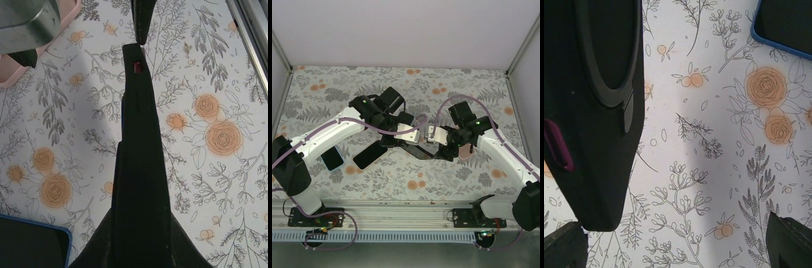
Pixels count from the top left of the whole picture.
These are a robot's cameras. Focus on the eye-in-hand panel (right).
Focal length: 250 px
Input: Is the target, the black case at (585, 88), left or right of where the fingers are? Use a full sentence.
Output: Relative to the gripper, the black case at (585, 88) is on the left.
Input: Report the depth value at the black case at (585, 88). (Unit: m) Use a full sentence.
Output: The camera depth at the black case at (585, 88) is 0.063 m.
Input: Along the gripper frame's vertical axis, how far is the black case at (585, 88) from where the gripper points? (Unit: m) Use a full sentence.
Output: In the gripper's frame, the black case at (585, 88) sits relative to its pointing line, up or down, at 0.057 m up.
